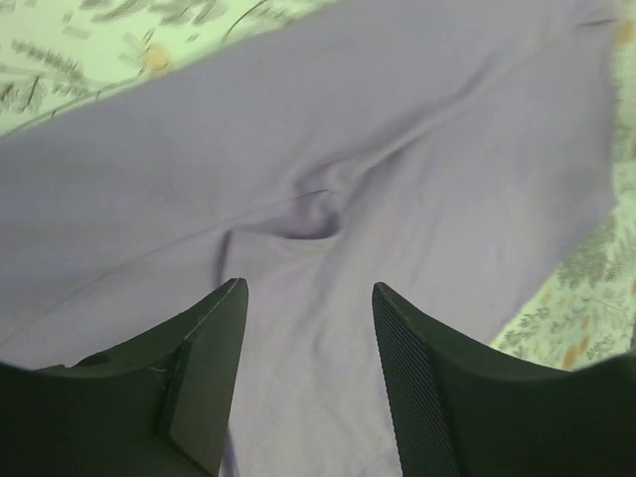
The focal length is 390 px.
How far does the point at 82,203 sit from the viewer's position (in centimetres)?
17.6

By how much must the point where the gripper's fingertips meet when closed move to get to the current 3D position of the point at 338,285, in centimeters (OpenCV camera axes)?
(2.1, 1.2, 12.0)

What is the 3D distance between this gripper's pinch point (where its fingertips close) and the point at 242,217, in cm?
8.7

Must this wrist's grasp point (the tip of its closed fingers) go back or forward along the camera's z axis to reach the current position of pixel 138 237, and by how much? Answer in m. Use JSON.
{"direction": "forward", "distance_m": 0.043}

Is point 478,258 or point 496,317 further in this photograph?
point 496,317

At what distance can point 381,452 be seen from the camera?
33.6 cm

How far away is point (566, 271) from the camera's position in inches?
18.61

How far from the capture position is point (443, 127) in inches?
11.72

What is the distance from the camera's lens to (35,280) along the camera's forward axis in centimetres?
17.2

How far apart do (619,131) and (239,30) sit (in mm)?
503

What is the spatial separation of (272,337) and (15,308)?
0.136 metres

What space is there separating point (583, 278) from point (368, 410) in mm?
375

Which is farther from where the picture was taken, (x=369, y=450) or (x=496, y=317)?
(x=496, y=317)

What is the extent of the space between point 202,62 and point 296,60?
0.181 ft

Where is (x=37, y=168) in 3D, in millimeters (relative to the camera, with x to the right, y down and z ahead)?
(-117, -31, 164)

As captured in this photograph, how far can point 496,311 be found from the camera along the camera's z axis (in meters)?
0.394

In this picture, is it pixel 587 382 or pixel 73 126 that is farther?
pixel 73 126

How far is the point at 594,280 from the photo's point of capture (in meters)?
0.526

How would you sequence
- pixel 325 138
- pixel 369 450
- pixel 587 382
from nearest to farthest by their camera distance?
1. pixel 587 382
2. pixel 325 138
3. pixel 369 450

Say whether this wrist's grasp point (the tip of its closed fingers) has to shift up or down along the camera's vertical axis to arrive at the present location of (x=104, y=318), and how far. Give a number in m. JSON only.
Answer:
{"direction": "down", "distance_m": 0.020}

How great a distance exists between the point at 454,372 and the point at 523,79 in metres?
0.365

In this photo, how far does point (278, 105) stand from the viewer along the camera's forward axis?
22.0 cm

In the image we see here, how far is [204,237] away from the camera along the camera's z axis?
21.1 centimetres

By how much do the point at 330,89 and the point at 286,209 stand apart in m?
0.077

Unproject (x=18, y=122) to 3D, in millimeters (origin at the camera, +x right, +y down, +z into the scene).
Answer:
(-121, -50, 160)

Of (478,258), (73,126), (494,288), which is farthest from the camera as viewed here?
(494,288)

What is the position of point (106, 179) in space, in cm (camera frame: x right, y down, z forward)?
(-9.4, -2.9, 17.9)
